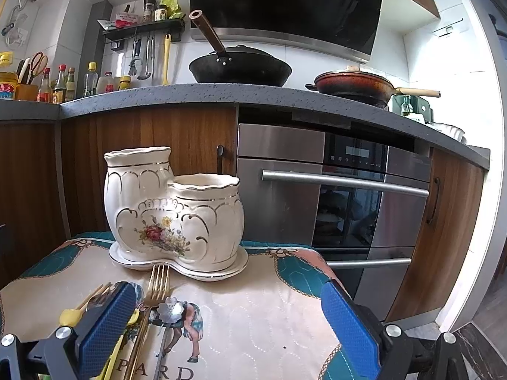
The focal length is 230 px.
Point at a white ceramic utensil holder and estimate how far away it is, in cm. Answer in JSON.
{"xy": [173, 214], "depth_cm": 23.2}
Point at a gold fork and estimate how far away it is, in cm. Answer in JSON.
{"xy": [155, 281], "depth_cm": 25.4}
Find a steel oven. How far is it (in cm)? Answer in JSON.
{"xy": [348, 199], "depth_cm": 51.1}
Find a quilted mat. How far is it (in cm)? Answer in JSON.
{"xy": [258, 349], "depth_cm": 16.9}
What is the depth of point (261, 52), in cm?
56.4
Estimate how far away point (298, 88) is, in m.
0.913
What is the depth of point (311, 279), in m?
0.267
